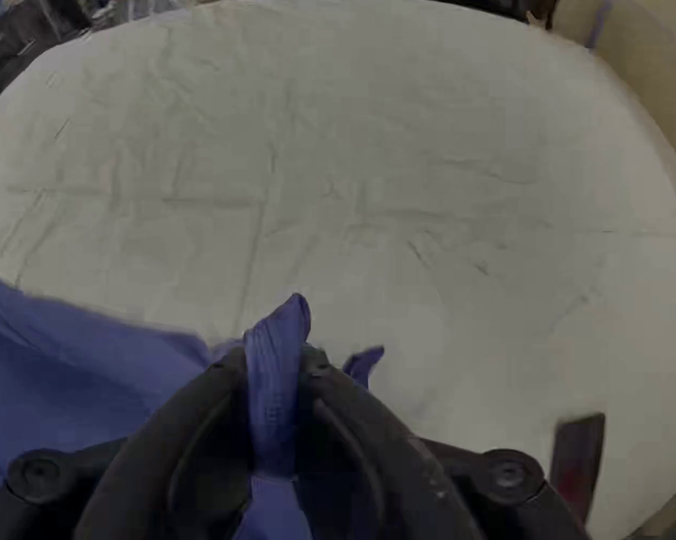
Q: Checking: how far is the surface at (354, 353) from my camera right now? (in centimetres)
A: 26.0
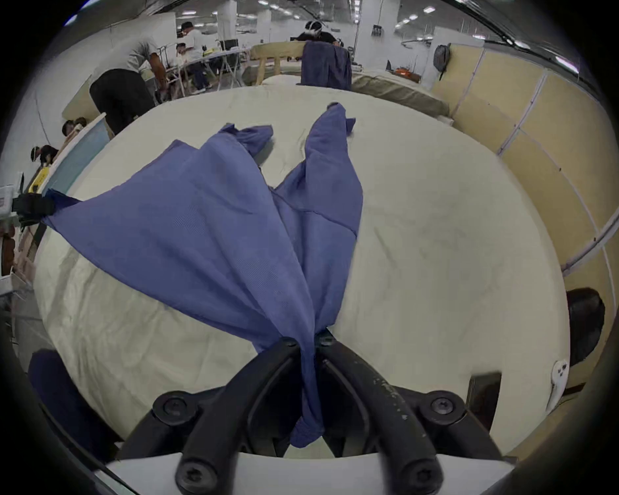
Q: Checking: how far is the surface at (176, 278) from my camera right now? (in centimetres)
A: 15.3
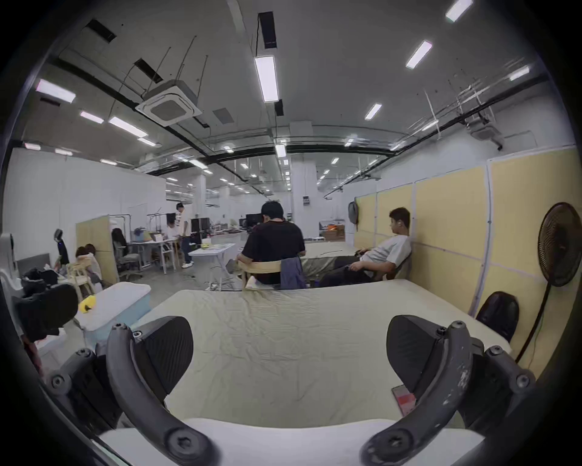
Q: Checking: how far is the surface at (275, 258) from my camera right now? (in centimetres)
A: 140.7
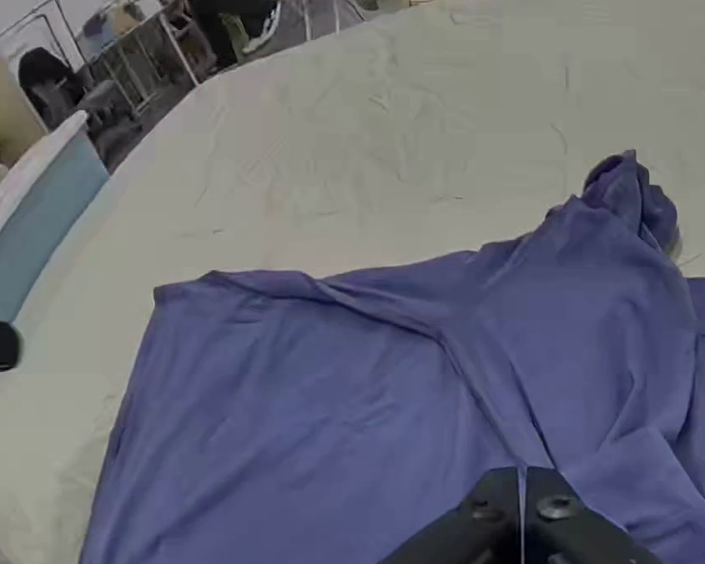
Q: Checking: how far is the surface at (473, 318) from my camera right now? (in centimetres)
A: 31.3
